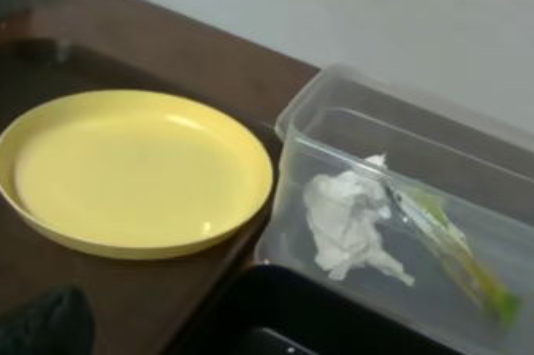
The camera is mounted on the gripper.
Relative to the gripper, how far over to the left or right is the yellow plate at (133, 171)? Reply in plain English.
About 5.8 inches to the left.

Side of the black tray at (273, 313) with respect to the end effector: left or right? Reply in plain English.
Left for the black tray at (273, 313).

